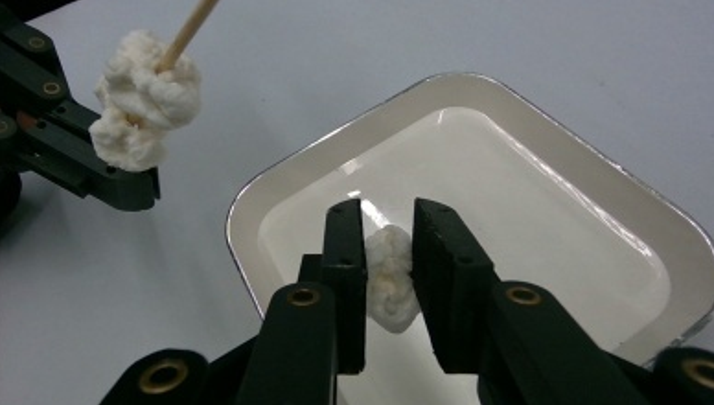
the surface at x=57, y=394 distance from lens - 0.169 metres
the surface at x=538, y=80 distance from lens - 0.219 metres
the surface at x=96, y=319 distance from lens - 0.187 metres
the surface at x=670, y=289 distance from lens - 0.144 metres
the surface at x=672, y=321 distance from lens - 0.133 metres
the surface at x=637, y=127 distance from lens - 0.189 metres
